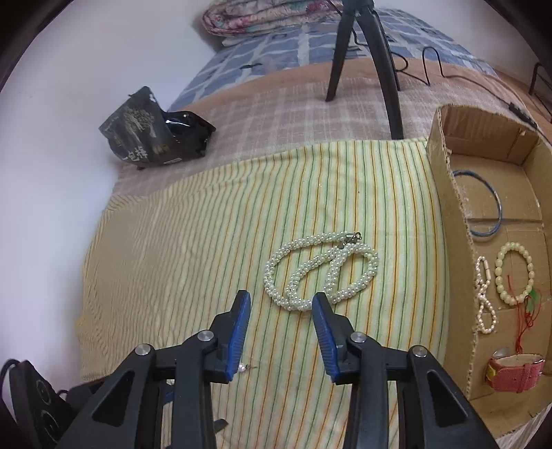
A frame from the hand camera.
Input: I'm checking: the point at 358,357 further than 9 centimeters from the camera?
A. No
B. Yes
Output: A
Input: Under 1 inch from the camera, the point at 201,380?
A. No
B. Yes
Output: A
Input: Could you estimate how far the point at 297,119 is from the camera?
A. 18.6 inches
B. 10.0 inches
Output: B
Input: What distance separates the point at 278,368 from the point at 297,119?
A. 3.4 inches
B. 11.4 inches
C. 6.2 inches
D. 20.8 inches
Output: B
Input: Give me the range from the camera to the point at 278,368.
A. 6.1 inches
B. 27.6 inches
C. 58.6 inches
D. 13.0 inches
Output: A
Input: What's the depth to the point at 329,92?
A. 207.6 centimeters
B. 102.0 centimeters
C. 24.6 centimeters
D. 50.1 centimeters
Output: C
